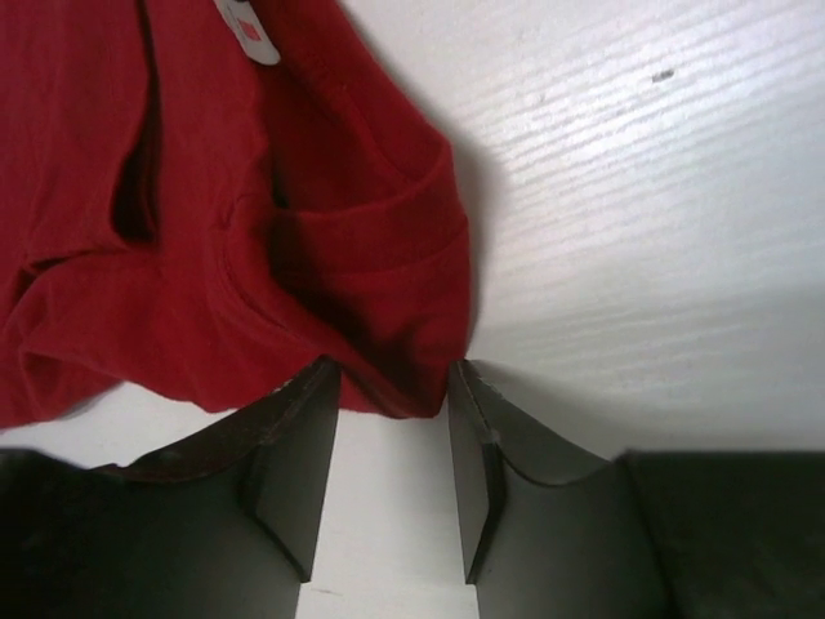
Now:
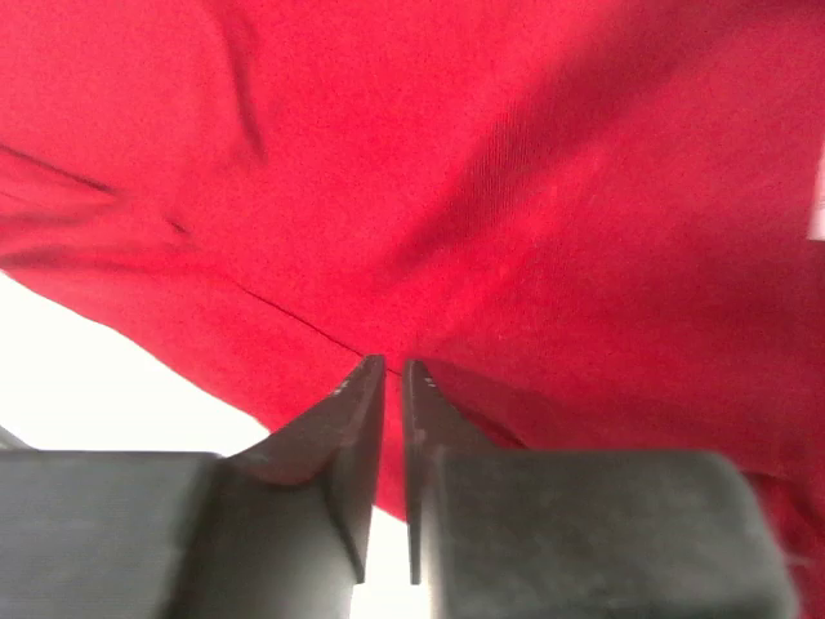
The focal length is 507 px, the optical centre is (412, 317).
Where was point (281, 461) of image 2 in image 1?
on the gripper
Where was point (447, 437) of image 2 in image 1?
on the gripper
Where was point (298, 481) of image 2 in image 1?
on the gripper
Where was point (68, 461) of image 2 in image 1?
on the gripper
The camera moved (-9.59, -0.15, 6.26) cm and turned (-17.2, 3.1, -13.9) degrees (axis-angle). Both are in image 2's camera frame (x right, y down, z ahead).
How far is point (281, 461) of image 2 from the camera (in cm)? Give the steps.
Same point in image 1: it moves with the camera, so can't triangulate
Estimated depth ≈ 7.6 cm
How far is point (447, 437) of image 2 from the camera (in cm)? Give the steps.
Same point in image 1: it moves with the camera, so can't triangulate
Estimated depth ≈ 8.9 cm
